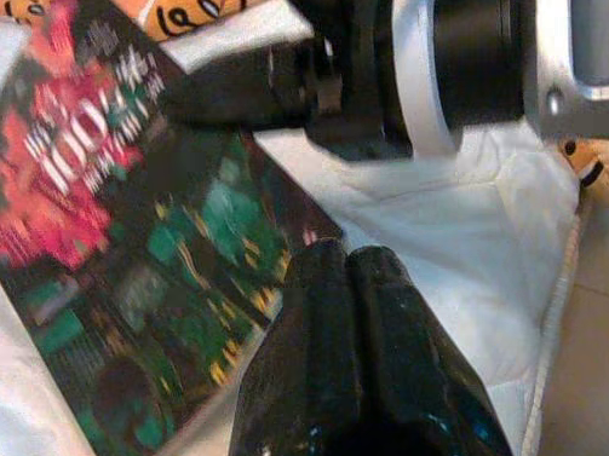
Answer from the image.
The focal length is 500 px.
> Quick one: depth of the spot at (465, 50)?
137mm
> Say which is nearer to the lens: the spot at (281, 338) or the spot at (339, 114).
the spot at (281, 338)
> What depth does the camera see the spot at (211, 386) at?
189mm
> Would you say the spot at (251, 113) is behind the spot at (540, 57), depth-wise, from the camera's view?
yes
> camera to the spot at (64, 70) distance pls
225mm
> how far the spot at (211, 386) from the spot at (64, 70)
157mm
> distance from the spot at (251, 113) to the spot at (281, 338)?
114mm
